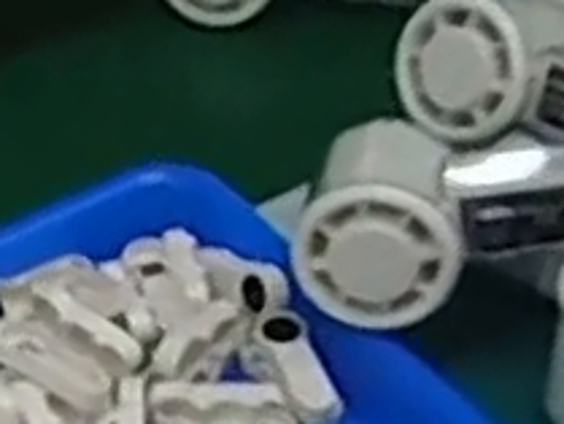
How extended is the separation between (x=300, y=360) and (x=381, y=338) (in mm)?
30

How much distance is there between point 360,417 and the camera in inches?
22.32

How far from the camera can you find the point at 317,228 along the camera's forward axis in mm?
548

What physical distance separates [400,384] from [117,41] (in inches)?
11.29

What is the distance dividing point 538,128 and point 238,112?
0.215 meters

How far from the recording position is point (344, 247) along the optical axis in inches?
21.59

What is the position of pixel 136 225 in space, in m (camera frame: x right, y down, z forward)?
(-0.058, 0.005, 0.627)

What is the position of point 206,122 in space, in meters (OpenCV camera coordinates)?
(-0.038, -0.045, 0.798)

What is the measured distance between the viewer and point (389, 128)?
589mm

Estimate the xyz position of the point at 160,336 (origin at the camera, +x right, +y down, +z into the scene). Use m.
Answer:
(-0.044, 0.045, 0.572)

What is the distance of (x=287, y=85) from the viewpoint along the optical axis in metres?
0.799

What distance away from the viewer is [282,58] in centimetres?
79.1

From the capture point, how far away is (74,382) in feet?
1.802

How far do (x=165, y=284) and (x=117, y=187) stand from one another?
5.4 cm

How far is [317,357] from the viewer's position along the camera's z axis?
1.887ft

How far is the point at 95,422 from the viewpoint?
543 mm

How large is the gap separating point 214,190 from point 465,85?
4.24 inches
